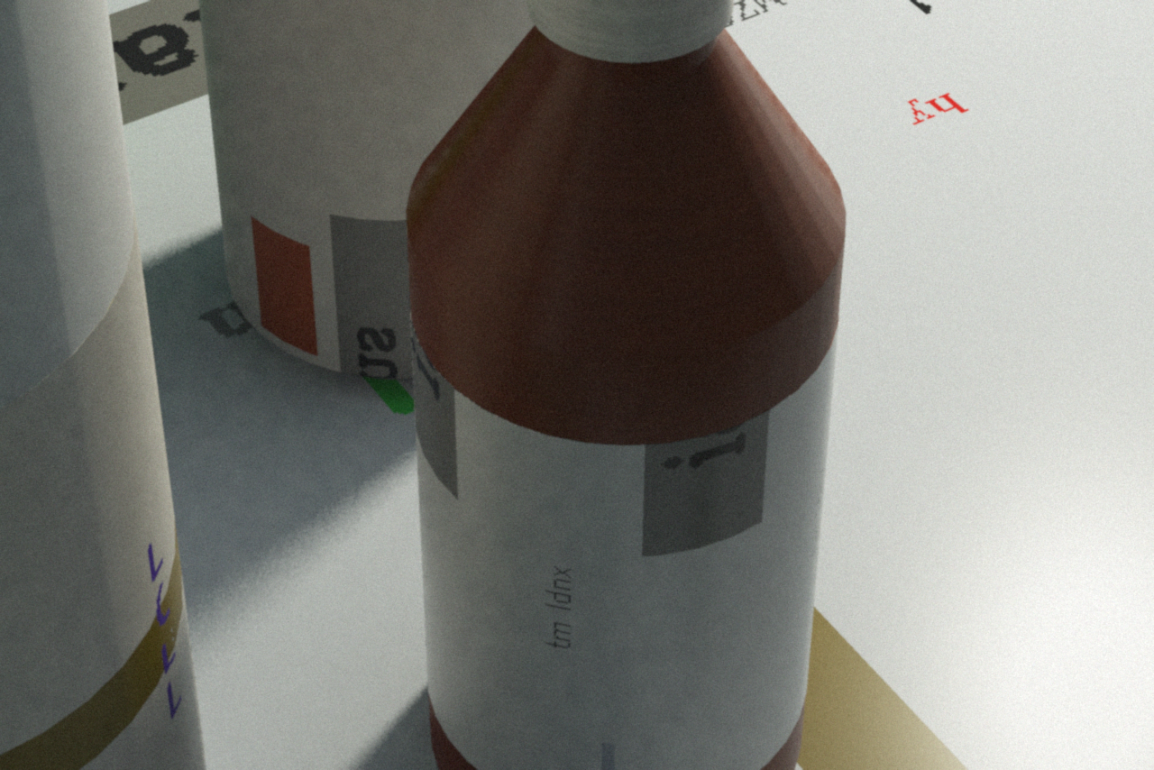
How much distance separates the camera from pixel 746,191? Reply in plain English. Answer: About 16.7 inches.
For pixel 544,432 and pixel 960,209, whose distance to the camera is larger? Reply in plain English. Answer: Pixel 960,209 is more distant.
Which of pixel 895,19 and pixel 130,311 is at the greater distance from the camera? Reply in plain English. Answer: The more distant is pixel 895,19.
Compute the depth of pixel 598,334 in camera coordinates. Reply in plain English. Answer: It's 16.7 inches away.
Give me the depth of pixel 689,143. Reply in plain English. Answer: Pixel 689,143 sits about 16.5 inches away.
